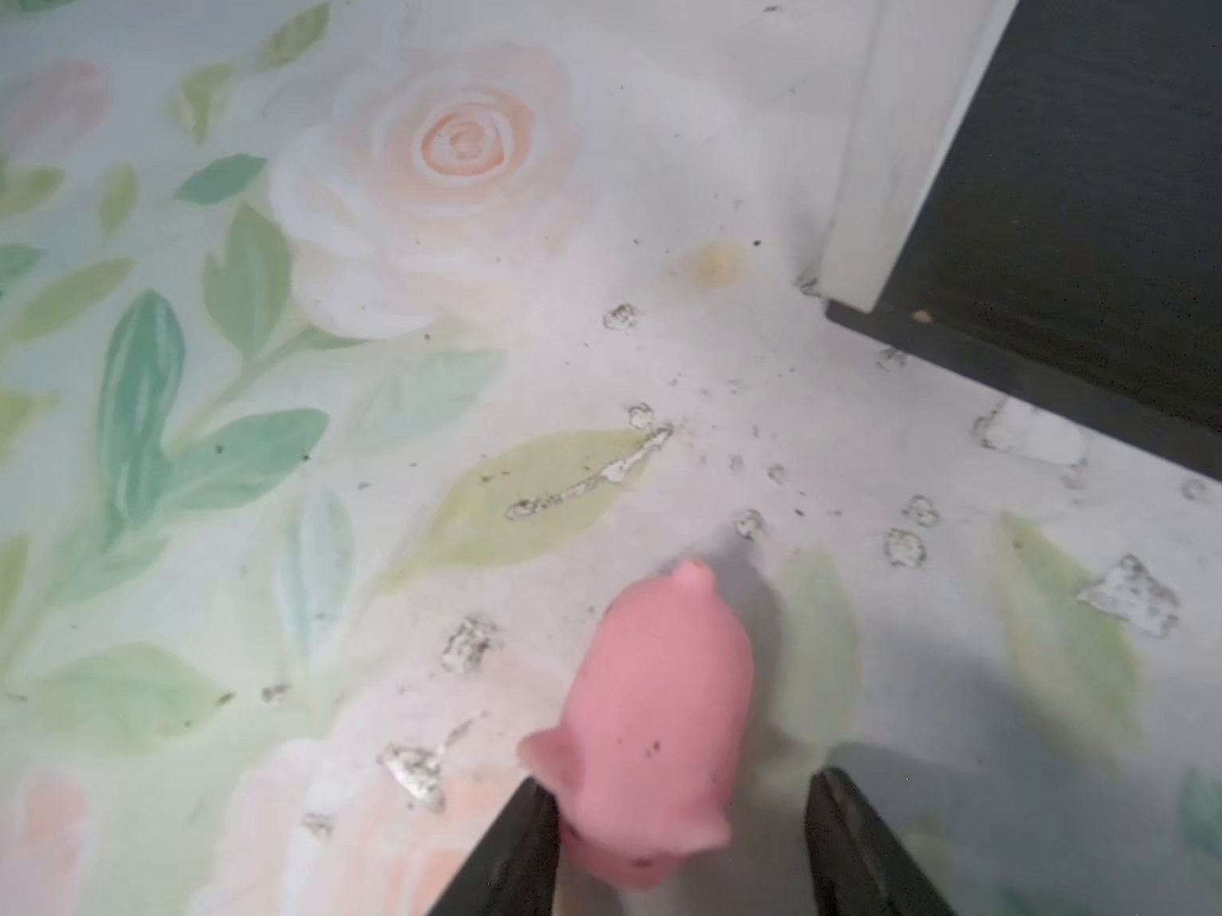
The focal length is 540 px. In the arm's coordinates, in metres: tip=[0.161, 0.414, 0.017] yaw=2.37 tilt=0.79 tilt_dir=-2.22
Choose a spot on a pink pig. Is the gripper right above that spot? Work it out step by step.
Pink pig: at (637, 757)
Where the gripper would land: (670, 793)
Gap right in the image ≈ -0.004 m
Gap up in the image ≈ 0.007 m
Image right, in the arm's axes = (cos(yaw), sin(yaw)) = (cos(2.37), sin(2.37)) = (-0.717, 0.697)
Image up, in the arm's axes = (-sin(yaw), cos(yaw)) = (-0.697, -0.717)
Move = gap right * image right + gap up * image up = -0.004 * (-0.717, 0.697) + 0.007 * (-0.697, -0.717) = (-0.002, -0.008) m
New position = tip + move = (0.161, 0.414) + (-0.002, -0.008) = (0.159, 0.406) m
Distance to move = sqrt((-0.002)^2 + (-0.008)^2) = 0.008 m
Lined up (within 0.02 m)? 0.008 < 0.02, so yes
